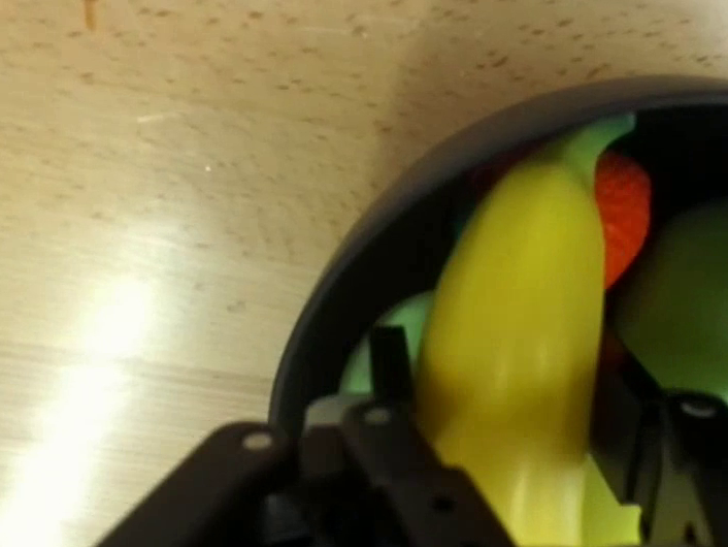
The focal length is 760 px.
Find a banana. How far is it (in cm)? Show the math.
Pixel: (520, 315)
Edges: (418, 356), (601, 340)
Span in the image = √((601 − 418)² + (356 − 340)²) = 184 px
Physical span ≈ 3.7 cm
Distance = focal length × physical span / span in the image = 760 × 3.7 / 184 = 15.3 cm
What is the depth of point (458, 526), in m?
0.090
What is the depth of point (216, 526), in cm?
9.6
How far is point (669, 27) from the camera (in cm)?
17.9
